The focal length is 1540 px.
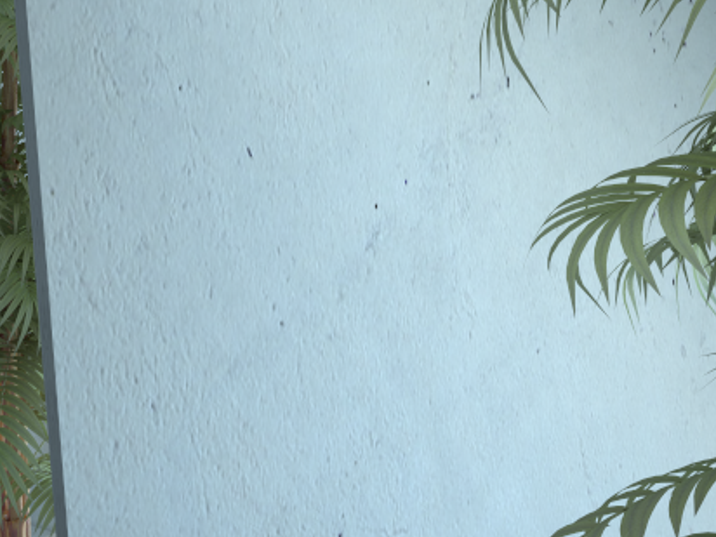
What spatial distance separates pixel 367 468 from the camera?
2.09 metres

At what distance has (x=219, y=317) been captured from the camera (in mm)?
1951

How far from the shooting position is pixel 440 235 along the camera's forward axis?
2162 mm

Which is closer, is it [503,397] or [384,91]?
[384,91]

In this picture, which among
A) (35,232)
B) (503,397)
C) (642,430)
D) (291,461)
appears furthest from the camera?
(642,430)

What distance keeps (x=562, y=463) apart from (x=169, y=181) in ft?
2.55

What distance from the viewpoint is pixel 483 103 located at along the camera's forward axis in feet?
7.25

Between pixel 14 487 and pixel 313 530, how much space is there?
0.42 meters

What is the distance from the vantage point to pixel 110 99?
73.0 inches

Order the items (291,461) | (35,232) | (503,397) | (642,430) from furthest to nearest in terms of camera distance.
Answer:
(642,430), (503,397), (291,461), (35,232)

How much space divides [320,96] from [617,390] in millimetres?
700

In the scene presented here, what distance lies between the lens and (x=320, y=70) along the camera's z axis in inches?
80.2

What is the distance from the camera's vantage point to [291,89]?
2.01m

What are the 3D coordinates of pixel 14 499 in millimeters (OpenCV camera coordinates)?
(-393, 263, 1813)

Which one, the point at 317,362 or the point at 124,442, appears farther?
the point at 317,362

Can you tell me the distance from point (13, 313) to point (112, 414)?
0.56 ft

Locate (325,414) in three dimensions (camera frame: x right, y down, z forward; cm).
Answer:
(-4, 19, 205)

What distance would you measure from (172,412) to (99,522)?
155mm

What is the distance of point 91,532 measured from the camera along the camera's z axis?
1.85m

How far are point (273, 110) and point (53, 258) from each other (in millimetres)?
359

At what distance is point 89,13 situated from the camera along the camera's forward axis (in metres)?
1.84

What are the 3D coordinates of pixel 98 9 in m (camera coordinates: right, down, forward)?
(-0.31, -0.31, 1.84)

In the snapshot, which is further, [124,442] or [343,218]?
[343,218]
